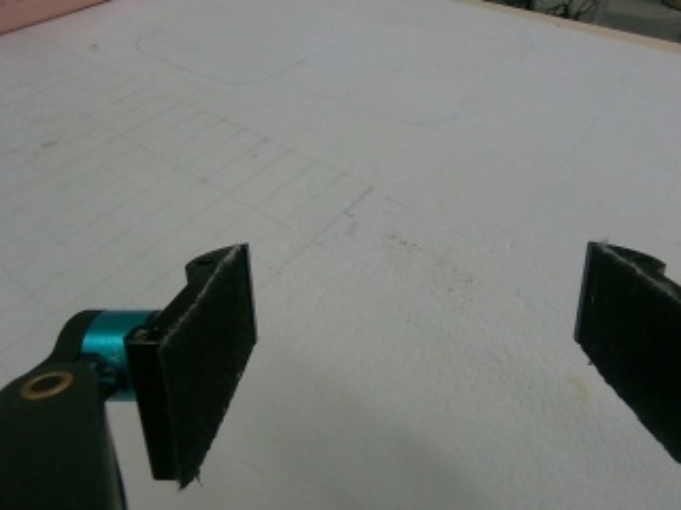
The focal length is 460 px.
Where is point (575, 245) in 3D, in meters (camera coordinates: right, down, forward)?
(0.108, -0.004, 0.206)

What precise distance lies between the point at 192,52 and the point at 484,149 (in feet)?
0.81

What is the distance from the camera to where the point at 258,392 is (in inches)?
6.62

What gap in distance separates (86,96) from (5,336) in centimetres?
20.0

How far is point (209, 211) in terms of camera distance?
0.24 meters

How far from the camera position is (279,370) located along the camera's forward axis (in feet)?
0.57

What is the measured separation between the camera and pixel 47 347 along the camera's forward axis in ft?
0.62

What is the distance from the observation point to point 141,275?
8.30 inches

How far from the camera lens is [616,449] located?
0.14 metres

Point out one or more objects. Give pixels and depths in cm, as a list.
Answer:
- bare white mat (428, 158): 25.7 cm

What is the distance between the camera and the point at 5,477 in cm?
5.0

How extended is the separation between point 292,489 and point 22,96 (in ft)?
1.09

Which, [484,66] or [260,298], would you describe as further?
[484,66]

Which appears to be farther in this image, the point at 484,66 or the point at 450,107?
the point at 484,66

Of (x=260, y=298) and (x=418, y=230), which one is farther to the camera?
(x=418, y=230)

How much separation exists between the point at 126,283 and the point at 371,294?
10.7 cm

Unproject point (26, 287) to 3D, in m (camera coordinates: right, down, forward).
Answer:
(-0.137, 0.014, 0.210)

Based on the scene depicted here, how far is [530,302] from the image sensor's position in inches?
7.35
